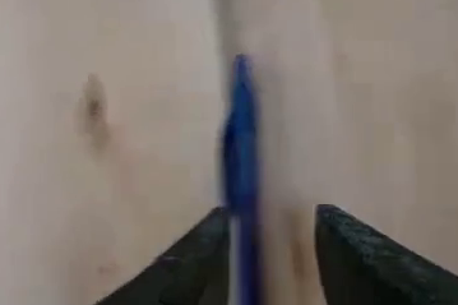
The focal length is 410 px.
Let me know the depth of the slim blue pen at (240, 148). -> 15.7 cm
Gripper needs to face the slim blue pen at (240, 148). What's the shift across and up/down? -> 0.8 cm left, then 0.1 cm up
